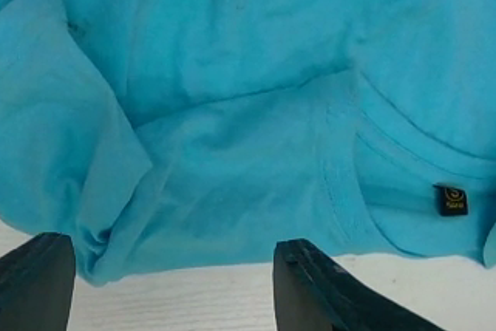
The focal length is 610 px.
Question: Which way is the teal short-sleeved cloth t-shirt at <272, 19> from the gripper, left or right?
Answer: right

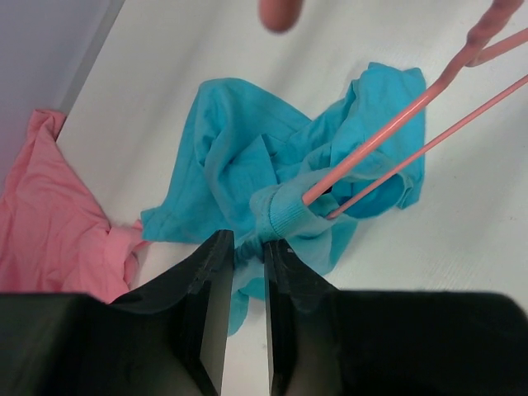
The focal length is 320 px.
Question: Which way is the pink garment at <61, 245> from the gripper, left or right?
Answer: left

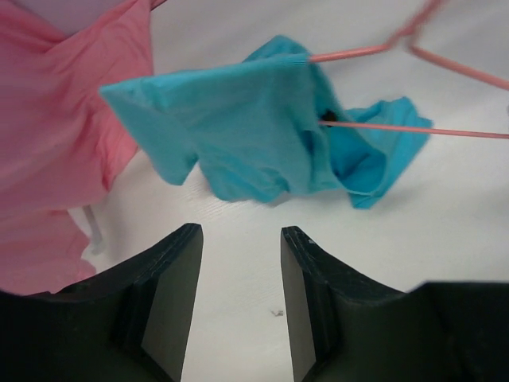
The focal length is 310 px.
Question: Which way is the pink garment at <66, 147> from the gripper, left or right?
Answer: left

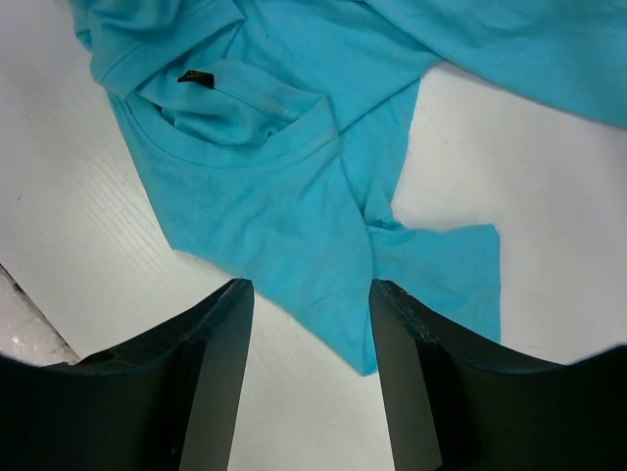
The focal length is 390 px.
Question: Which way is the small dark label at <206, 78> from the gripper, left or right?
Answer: left

